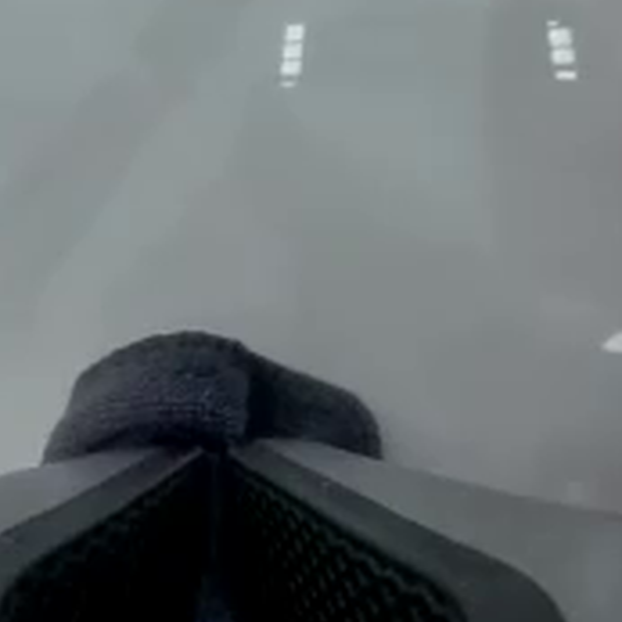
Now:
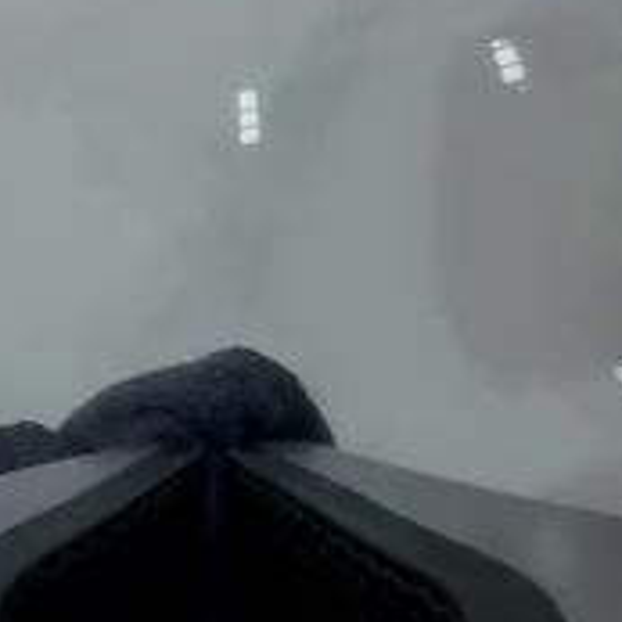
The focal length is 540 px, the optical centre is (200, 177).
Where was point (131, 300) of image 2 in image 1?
[149, 17]
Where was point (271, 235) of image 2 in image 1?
out of view
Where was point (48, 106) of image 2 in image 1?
out of view
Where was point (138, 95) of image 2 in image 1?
out of view
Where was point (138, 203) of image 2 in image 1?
out of view
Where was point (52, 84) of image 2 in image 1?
out of view
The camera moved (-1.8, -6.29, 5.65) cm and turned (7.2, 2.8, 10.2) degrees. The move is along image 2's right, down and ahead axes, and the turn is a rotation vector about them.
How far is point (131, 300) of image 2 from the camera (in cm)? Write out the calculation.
Match in image 1: (149, 17)
Lens distortion: small
Corrected for the turn = (149, 17) rotated by (-7.2, -2.8, -10.2) degrees = (103, 101)
Shift in y = 101 - 300 = -199 px
Pixels from centre = 101 - 177 = -76 px
Depth = (focal length · move down - pixels from centre · move ahead) / shift = (540 · (-6.29) - (-76) · 5.65) / (-199) = (-3396.6 - (-429.4)) / (-199) = -2967.2 / (-199) = 14.9 cm
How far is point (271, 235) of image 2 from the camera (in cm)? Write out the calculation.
Match in image 1: out of view, so can't triangulate
Estimated depth ≈ 13.7 cm
